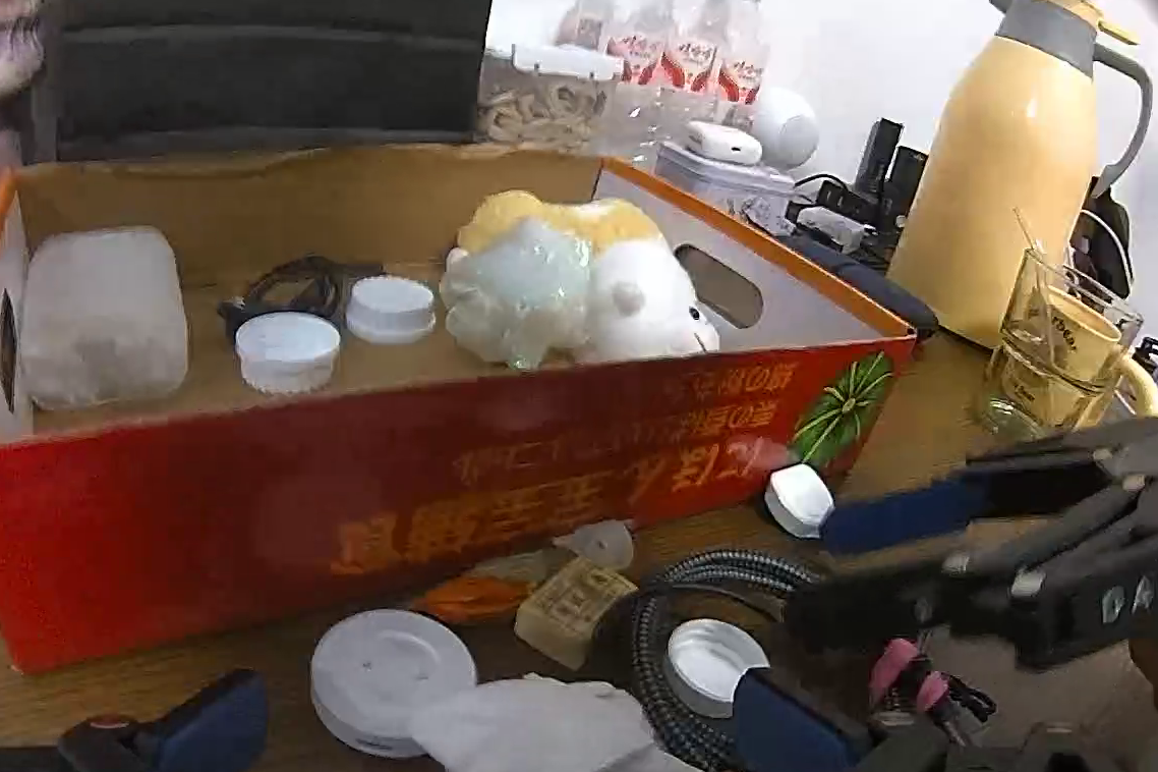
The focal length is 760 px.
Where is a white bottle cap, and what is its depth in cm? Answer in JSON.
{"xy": [286, 351], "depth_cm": 27.8}
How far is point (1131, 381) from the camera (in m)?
0.370
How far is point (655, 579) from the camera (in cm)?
21.9
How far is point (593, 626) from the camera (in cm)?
20.1
